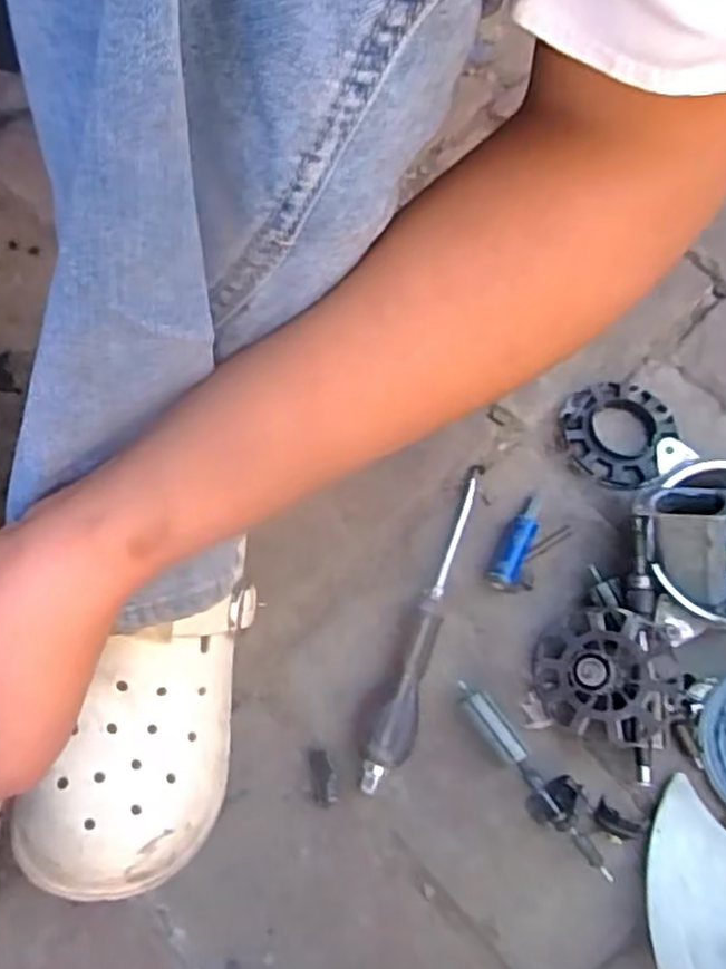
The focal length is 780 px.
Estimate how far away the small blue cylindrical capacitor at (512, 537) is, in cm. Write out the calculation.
Endpoints: (532, 494), (507, 591)
Physical span ≈ 6.4 cm
Span in the image = √((532 - 507)² + (591 - 494)²) = 100 px
Distance = focal length × physical span / span in the image = 780 × 6.4 / 100 = 49.9 cm
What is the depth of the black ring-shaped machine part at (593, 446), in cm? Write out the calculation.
Endpoints: (557, 435), (679, 435)
Physical span ≈ 8.2 cm
Span in the image = 679 - 557 = 122 px
Distance = focal length × physical span / span in the image = 780 × 8.2 / 122 = 52.4 cm
